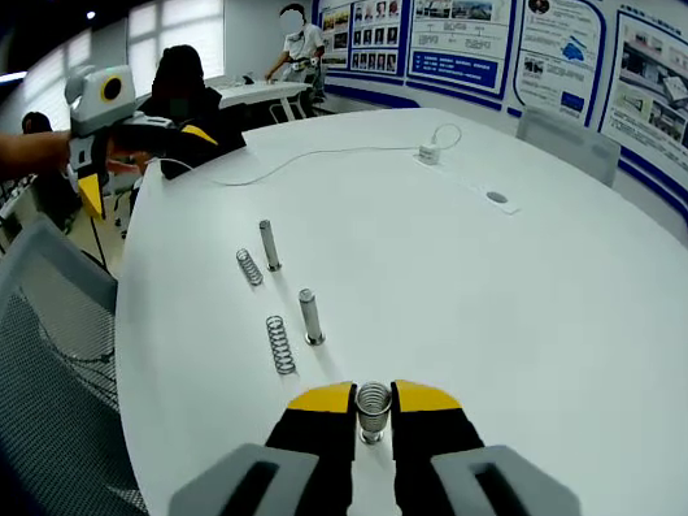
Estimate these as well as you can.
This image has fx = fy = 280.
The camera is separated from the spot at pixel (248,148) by 0.621 meters.
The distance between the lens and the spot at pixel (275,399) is 0.185 meters.
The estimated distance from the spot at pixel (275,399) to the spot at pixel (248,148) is 0.608 meters.
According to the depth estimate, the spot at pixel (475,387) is 0.183 meters from the camera.
